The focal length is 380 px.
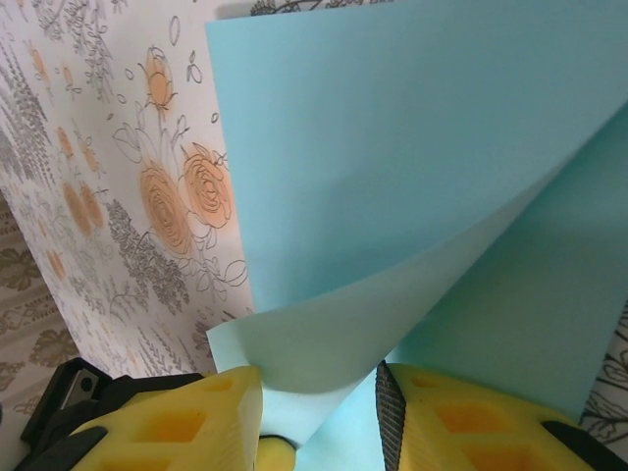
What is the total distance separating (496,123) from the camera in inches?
2.37

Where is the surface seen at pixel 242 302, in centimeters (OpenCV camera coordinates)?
(-2.7, 2.5, 14.2)

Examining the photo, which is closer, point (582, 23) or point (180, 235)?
point (582, 23)

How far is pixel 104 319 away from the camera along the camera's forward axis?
0.343m

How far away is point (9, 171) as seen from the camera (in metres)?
0.410

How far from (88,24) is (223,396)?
152 mm

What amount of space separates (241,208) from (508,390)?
0.085 m

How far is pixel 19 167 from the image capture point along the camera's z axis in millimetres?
359

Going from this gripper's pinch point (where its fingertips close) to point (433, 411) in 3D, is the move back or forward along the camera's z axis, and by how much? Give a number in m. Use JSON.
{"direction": "back", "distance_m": 0.026}

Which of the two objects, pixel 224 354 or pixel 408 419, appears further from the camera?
pixel 224 354

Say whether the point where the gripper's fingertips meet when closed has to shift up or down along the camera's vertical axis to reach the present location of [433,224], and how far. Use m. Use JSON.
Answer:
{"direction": "up", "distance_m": 0.038}

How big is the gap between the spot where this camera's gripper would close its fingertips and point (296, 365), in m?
0.007

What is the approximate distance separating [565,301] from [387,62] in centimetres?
5.1

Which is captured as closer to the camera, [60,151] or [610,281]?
[610,281]

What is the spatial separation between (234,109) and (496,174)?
0.071m

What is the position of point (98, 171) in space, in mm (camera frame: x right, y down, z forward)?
(-116, -34, 203)

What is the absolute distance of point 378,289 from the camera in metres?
0.077

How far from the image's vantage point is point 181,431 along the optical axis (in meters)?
0.071

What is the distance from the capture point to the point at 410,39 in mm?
65

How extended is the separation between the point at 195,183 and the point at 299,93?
6.3 centimetres

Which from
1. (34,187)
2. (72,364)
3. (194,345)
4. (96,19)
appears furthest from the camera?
(34,187)

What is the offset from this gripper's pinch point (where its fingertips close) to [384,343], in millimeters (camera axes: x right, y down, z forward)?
(14, -11, -8)

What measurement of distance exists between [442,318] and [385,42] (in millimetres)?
56

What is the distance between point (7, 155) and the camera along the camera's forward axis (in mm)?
379

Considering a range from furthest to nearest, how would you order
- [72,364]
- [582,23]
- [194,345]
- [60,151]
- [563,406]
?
[60,151], [194,345], [72,364], [563,406], [582,23]

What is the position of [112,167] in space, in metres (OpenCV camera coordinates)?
(-0.100, -0.033, 0.187)

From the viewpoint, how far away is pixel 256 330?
8.8 cm
